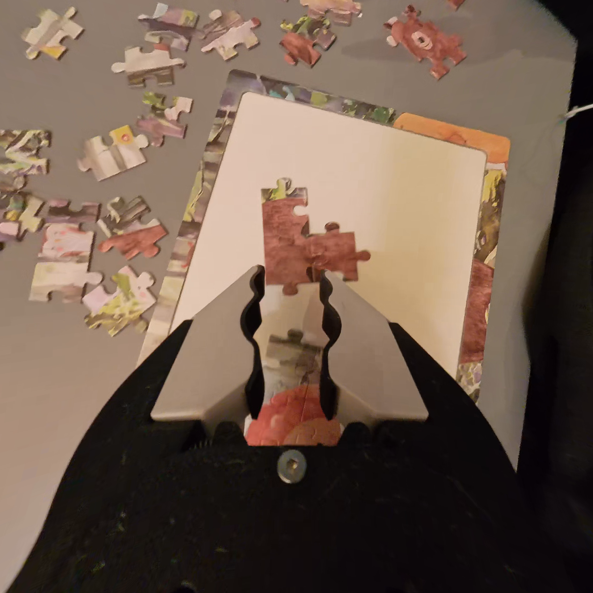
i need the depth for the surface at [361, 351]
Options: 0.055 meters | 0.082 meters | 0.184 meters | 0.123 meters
0.082 meters

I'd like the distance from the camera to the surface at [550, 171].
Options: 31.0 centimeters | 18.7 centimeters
18.7 centimeters

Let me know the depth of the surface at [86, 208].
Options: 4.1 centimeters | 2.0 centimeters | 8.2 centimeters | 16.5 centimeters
16.5 centimeters

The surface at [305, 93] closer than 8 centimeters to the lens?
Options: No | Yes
No

